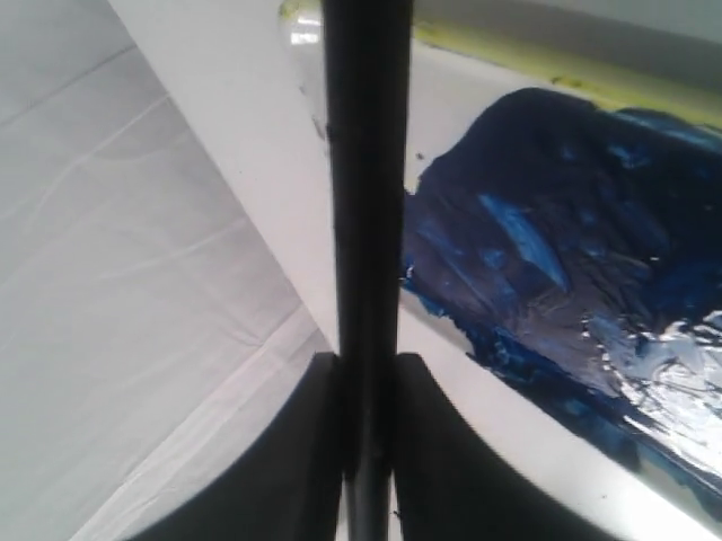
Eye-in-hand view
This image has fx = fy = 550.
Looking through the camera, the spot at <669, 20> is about 4.5 in away.
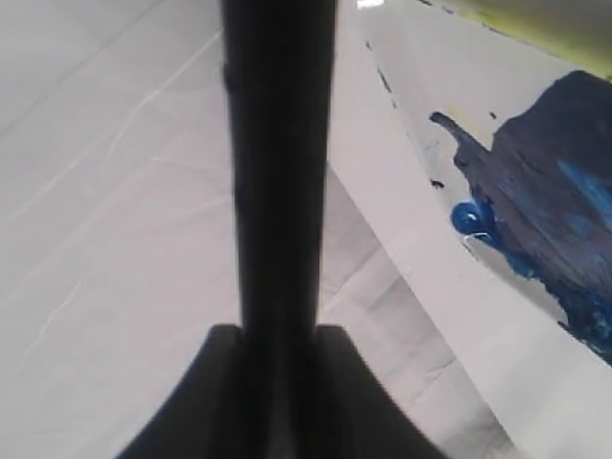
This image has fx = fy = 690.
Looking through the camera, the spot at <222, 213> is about 25.4 in away.
